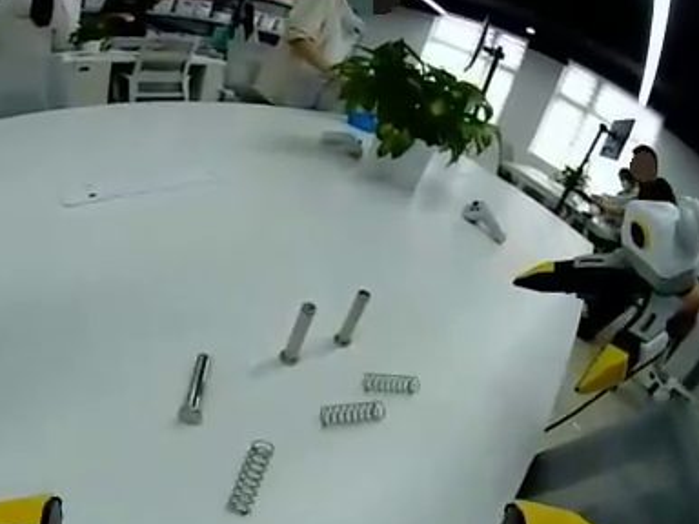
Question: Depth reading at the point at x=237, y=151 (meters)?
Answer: 0.75

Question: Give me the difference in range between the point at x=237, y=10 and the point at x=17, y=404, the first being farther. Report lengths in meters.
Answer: 3.43

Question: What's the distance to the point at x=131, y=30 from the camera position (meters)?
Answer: 3.96

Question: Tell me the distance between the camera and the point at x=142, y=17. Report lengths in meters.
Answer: 3.98

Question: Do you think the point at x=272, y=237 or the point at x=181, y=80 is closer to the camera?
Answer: point at x=272, y=237

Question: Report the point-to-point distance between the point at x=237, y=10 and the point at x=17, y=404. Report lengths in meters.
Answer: 4.68

